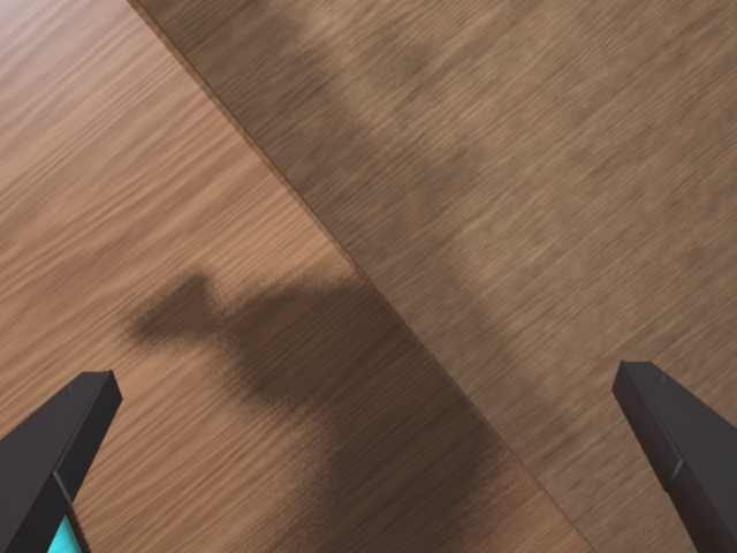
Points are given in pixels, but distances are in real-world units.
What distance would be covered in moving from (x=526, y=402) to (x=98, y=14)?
1706mm

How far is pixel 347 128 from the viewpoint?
1110 mm

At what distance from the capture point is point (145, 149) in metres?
0.17

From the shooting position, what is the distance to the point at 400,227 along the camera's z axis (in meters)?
1.26

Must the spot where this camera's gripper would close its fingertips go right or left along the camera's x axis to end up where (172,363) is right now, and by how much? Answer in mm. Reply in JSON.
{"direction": "left", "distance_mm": 72}

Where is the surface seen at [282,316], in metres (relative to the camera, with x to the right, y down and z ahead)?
(-0.033, 0.015, 0.208)

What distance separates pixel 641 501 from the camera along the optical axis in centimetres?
221.7

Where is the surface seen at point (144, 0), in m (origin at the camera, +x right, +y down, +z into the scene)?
(-0.368, -0.453, 0.899)

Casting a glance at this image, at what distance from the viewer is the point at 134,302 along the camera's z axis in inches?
7.33

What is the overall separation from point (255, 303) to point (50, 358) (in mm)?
70

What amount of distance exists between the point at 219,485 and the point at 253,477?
0.01m

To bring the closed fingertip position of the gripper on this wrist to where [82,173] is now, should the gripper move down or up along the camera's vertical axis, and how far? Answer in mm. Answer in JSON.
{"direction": "up", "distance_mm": 52}

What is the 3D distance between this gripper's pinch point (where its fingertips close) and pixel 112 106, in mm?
111

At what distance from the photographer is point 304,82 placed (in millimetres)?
1042

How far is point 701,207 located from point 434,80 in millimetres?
951

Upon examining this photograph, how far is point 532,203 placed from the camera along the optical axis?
135.4cm

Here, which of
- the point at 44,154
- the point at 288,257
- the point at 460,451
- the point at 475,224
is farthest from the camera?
the point at 475,224

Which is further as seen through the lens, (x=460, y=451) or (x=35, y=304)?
(x=460, y=451)

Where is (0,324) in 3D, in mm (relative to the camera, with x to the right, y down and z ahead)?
(-117, 15, 175)

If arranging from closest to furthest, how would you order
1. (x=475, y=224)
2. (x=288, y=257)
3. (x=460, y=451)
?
1. (x=288, y=257)
2. (x=460, y=451)
3. (x=475, y=224)

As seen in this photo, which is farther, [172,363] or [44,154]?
[172,363]

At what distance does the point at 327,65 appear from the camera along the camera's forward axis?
3.418 feet

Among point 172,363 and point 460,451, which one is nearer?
point 172,363

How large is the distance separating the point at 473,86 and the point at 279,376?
107.3 centimetres

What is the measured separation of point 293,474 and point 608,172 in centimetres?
135.9

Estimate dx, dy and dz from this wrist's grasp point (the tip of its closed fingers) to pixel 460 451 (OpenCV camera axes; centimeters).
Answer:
(4.7, 6.7, 16.4)

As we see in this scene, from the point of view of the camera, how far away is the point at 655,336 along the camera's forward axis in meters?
1.76
